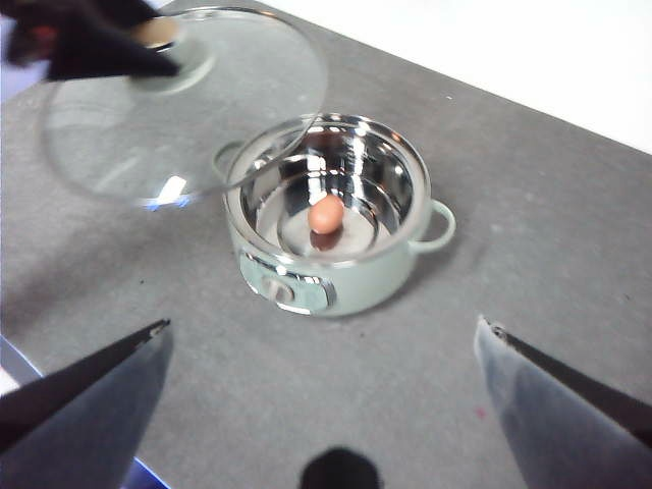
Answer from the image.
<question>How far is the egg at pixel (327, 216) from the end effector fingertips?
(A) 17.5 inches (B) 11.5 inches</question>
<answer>A</answer>
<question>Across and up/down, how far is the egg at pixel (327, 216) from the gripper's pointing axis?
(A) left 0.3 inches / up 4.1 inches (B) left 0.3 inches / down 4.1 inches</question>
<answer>B</answer>
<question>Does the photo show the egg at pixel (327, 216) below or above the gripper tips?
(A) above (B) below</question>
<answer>A</answer>
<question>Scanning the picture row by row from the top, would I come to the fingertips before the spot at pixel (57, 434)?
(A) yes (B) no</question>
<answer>A</answer>
